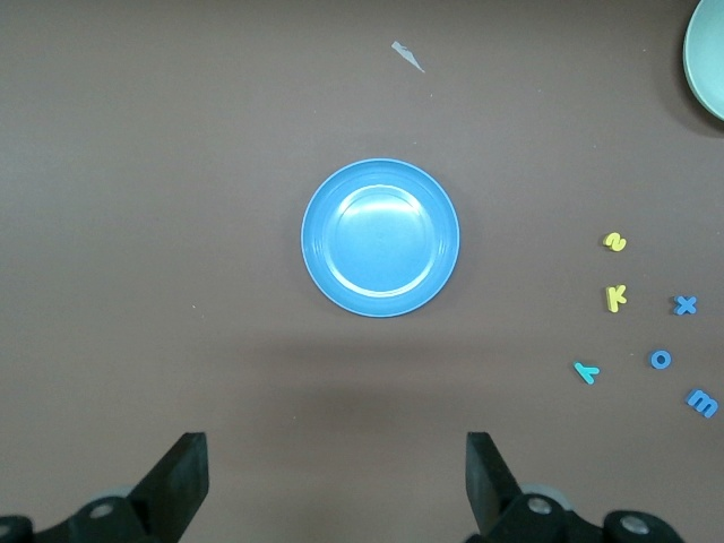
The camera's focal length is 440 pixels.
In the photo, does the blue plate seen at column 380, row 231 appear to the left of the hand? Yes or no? No.
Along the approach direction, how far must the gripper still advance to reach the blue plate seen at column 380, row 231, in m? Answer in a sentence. Looking down the gripper's axis, the fingertips are behind the blue plate seen at column 380, row 231 by 0.406 m.
